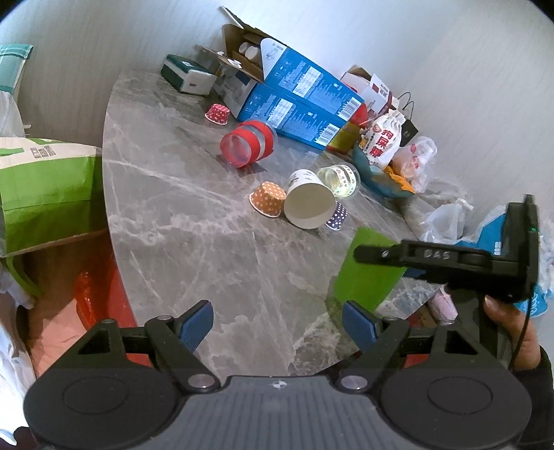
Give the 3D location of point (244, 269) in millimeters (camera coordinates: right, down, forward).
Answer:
(-31, 25, 257)

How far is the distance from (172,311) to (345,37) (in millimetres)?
973

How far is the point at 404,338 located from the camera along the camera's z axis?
0.269 ft

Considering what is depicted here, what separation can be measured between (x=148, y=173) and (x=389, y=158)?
2.087 feet

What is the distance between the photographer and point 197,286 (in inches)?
8.43

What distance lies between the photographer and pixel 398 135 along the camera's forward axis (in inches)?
25.04

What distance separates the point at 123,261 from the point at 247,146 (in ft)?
0.779

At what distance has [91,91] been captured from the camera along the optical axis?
1.510 ft

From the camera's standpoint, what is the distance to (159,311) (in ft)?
0.591

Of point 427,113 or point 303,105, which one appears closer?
point 303,105

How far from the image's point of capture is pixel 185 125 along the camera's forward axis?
0.394 meters

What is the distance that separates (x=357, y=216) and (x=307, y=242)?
213 millimetres

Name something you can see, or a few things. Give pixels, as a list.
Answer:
- green bag [48,194]
- clear patterned cup [341,180]

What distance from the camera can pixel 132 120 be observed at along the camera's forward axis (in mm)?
324

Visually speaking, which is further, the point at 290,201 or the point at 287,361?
the point at 290,201

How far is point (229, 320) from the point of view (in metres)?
0.209

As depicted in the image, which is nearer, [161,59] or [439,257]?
[439,257]

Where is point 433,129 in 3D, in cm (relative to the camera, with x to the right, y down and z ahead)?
(70.6, -51.6, 92.1)
